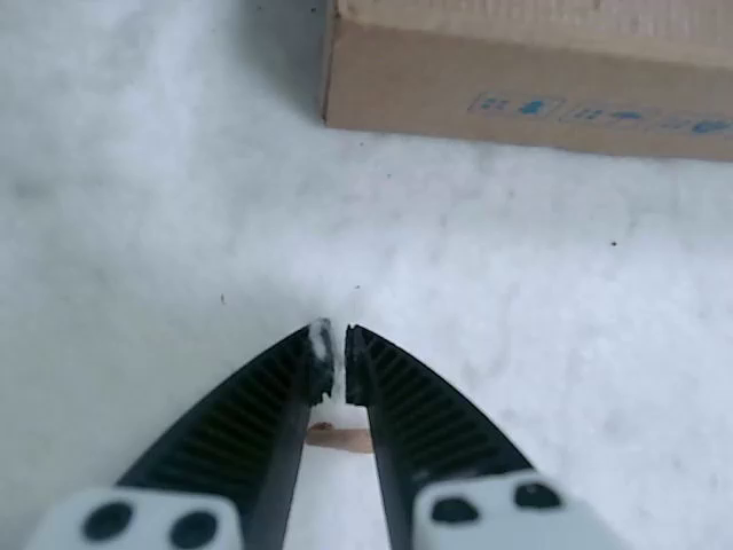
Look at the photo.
**Point column 160, row 215 closer than 40 centimeters to the lens? True or false?**
true

**quick q: point column 96, row 170 under 30 centimeters from the cam? True or false?**
true

**From the camera, how far is point column 472, row 186?**
approximately 17.8 centimeters

**How far away from the viewer does point column 675, row 103 sit?**
approximately 14.0 centimeters

**For my depth test, please say which of point column 183, row 194 and point column 585, row 87 is the farther object.**
point column 183, row 194

**How far off is point column 136, row 32 from whoever took this picture?**
approximately 15.8 centimeters

